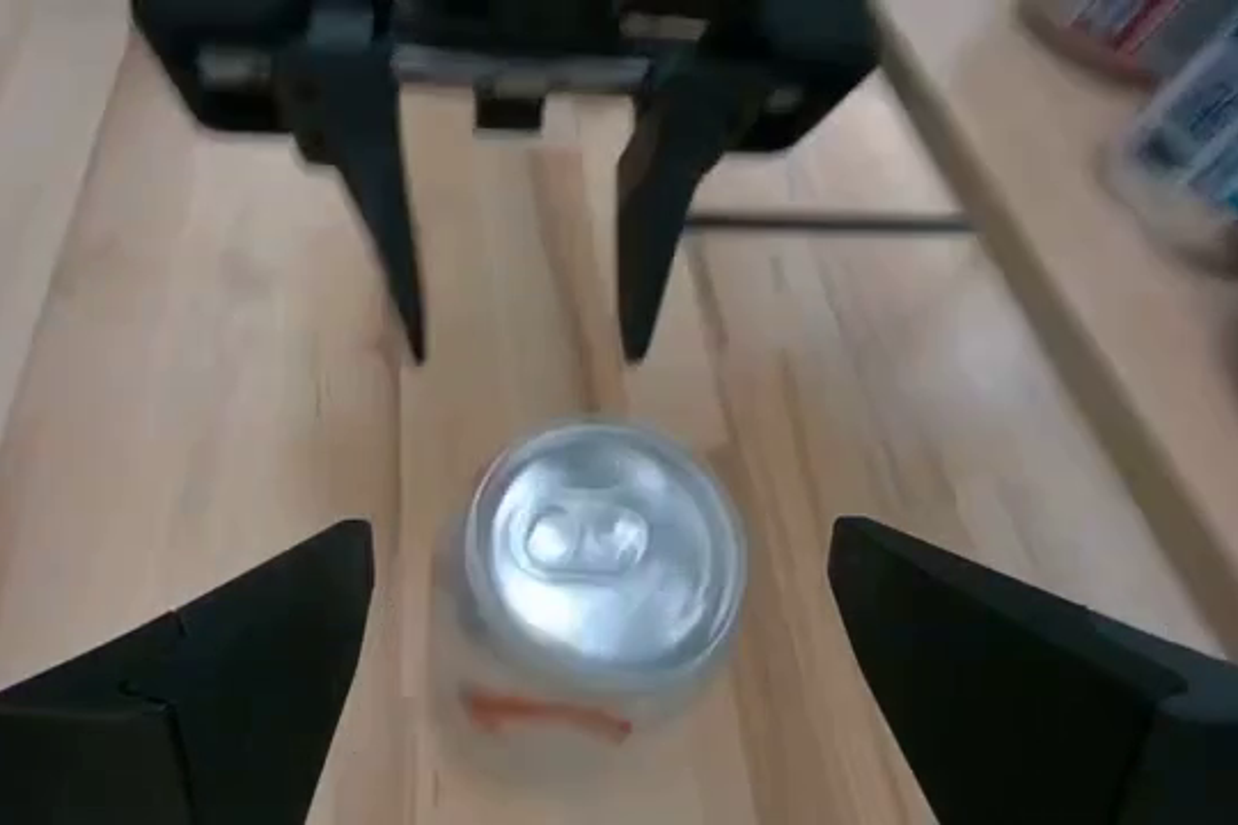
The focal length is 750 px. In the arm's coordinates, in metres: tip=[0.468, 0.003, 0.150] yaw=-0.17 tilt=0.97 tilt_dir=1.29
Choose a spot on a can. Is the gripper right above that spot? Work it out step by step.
Can: at (1195, 156)
Spot straight below the gripper: (499, 748)
Offset right in the image ~ 0.139 m
Offset up in the image ~ 0.098 m
Image right, in the arm's axes = (cos(yaw), sin(yaw)) = (cos(-0.17), sin(-0.17)) = (0.986, -0.169)
Image up, in the arm's axes = (-sin(yaw), cos(yaw)) = (0.169, 0.986)
Move = offset right * image right + offset up * image up = 0.139 * (0.986, -0.169) + 0.098 * (0.169, 0.986) = (0.154, 0.073) m
Target = tip + move = (0.468, 0.003) + (0.154, 0.073) = (0.622, 0.076) m
Length of the move = sqrt(0.154**2 + 0.073**2) = 0.170 m
Lined up (within 0.02 m)? 0.170 >= 0.02, so no
